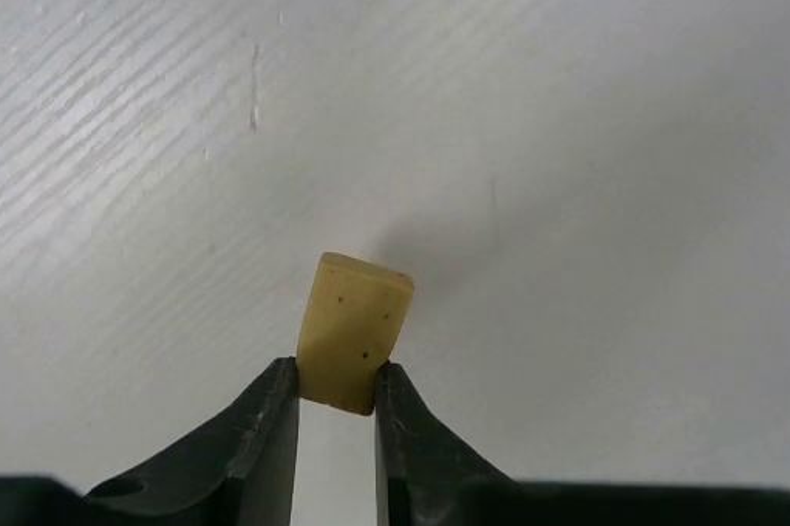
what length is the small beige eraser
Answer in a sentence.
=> The estimate for the length of the small beige eraser is 34 millimeters.
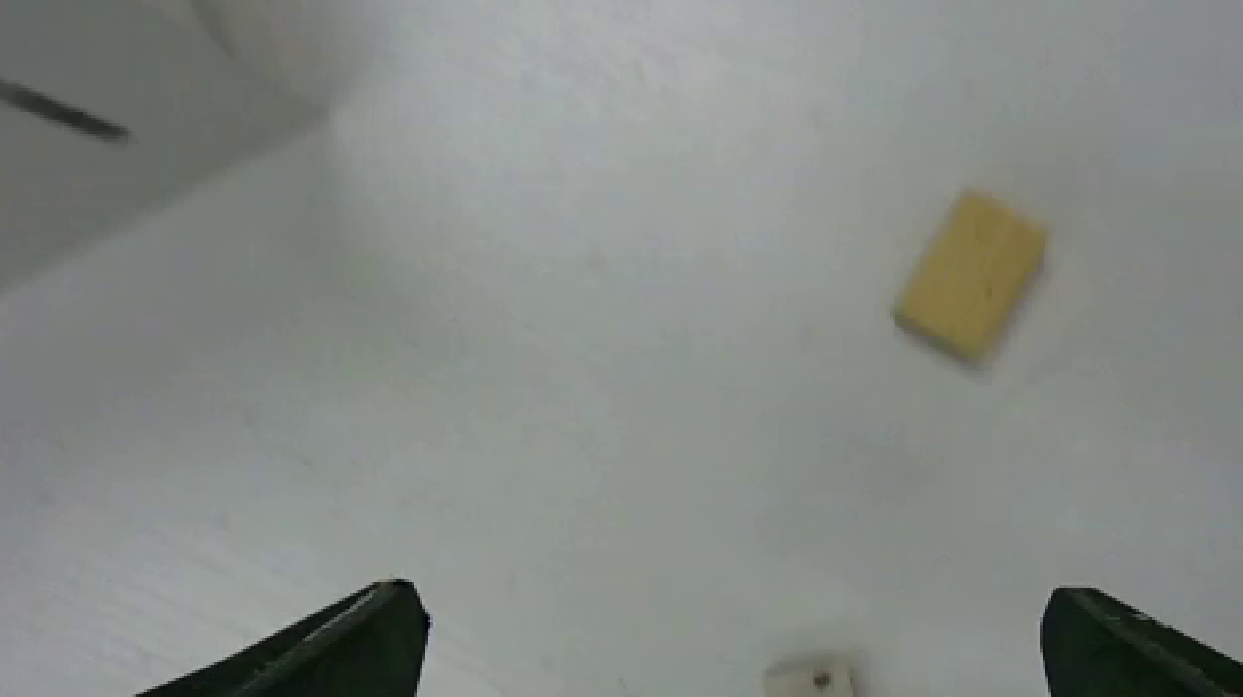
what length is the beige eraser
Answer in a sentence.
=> The estimate for the length of the beige eraser is 35 millimeters.
